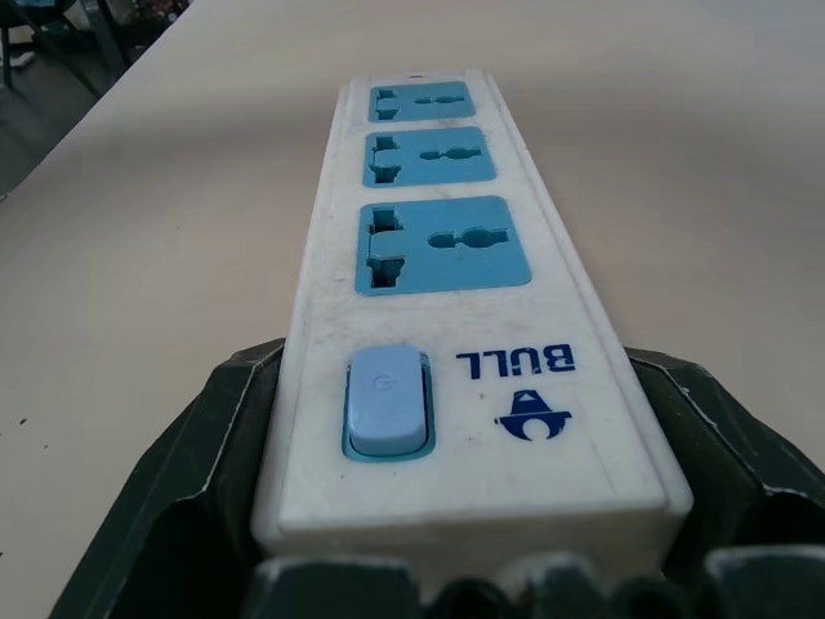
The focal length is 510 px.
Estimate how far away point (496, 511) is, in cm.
6.1
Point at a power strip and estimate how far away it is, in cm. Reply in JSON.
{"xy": [465, 428], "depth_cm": 6.9}
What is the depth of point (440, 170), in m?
0.127
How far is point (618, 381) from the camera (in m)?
0.073
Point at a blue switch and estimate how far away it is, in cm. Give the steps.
Location: (384, 426)
Endpoints: (347, 401), (427, 401)
Size in the image = 427 - 347 = 80 px
True size ≈ 1.1 cm
Distance = focal length × true size / size in the image = 510 × 1.1 / 80 = 7.0 cm
